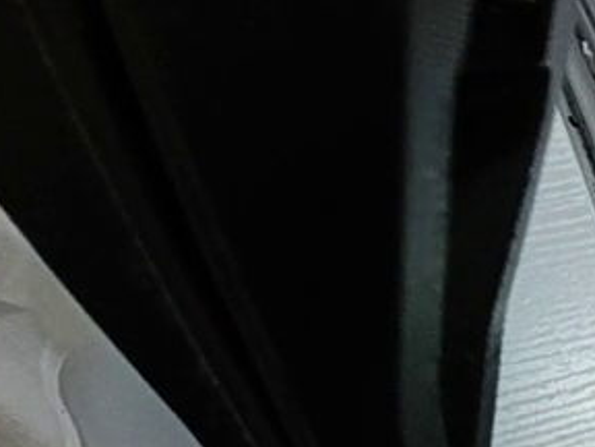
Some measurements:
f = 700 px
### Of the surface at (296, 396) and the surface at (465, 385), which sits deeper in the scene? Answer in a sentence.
I'd go with the surface at (465, 385).

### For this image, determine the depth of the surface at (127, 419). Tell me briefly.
Estimated at 23.2 centimetres.

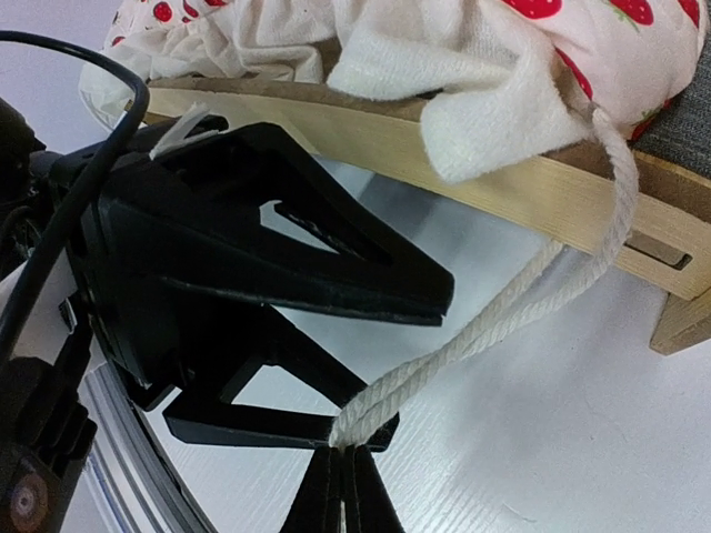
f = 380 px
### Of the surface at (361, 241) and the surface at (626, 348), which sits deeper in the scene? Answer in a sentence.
I'd go with the surface at (626, 348).

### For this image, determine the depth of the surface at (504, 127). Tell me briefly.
Estimated at 7.0 centimetres.

